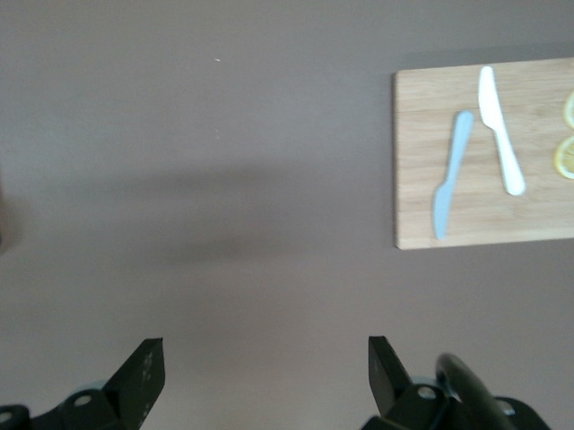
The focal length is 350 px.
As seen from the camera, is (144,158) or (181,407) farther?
(181,407)

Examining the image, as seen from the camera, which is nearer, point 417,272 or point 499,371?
point 417,272

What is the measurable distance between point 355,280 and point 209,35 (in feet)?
1.27

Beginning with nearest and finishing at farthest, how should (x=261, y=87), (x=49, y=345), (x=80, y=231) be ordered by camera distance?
(x=261, y=87)
(x=80, y=231)
(x=49, y=345)

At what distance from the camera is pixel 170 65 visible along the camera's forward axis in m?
0.45

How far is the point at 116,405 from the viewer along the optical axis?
4.39 inches

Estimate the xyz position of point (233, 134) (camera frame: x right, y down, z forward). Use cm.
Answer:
(-7.4, -10.9, 46.3)

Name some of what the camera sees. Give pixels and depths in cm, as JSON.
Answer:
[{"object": "cutting board", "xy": [484, 152], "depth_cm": 45.8}]

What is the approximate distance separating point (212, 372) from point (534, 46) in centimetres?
64.1

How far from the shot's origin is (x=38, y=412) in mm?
547

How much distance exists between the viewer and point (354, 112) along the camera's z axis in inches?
18.04

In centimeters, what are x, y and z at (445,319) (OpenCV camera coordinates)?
(23.5, 15.5, 51.9)

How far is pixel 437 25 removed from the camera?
0.44m

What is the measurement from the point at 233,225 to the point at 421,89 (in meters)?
0.31

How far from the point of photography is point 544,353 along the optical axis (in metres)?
0.53

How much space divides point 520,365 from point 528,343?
3.8 centimetres

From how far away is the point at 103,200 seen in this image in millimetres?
480

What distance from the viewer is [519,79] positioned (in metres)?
0.44
